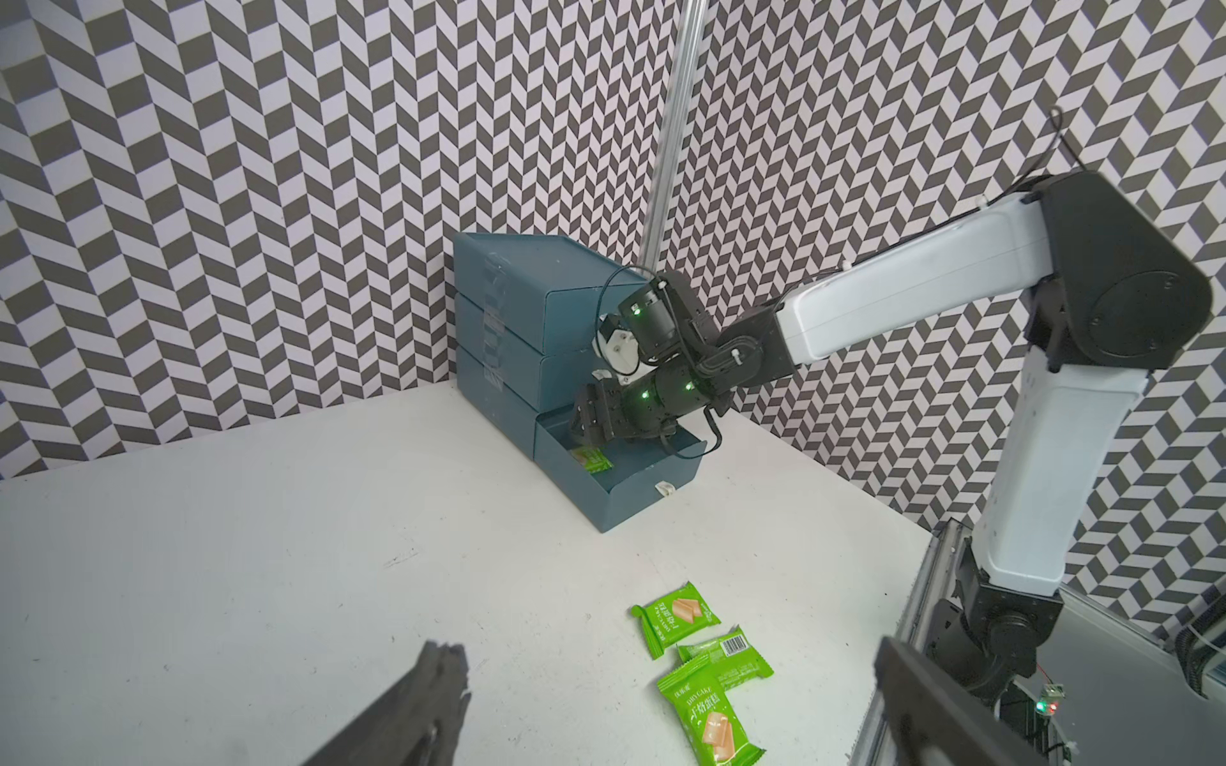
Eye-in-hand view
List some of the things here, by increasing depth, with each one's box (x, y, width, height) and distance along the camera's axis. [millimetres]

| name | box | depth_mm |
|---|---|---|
| green snack packet | [658, 653, 107, 113] | 347 |
| green snack packet | [677, 627, 96, 63] | 409 |
| green snack packet | [631, 583, 89, 76] | 437 |
| blue drawer box | [453, 233, 192, 123] | 483 |
| blue drawer box | [534, 410, 172, 122] | 500 |
| blue drawer box | [457, 347, 81, 113] | 609 |

